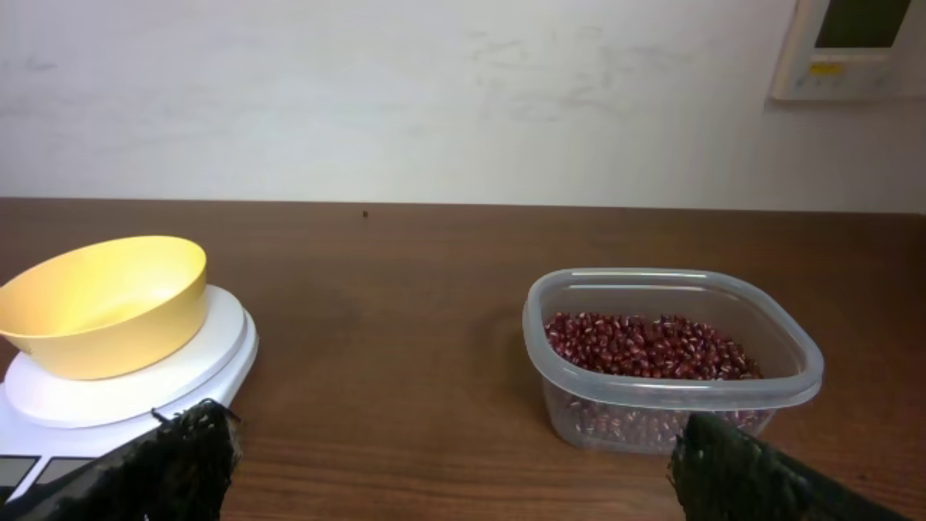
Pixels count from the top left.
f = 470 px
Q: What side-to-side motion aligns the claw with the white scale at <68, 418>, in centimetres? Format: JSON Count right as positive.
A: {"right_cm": -22.9}
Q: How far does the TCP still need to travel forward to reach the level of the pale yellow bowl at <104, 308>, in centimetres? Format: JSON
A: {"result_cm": 22.5}
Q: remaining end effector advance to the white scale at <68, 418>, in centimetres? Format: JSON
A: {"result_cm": 13.5}
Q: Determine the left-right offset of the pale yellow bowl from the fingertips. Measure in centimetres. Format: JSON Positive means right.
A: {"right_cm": -26.4}
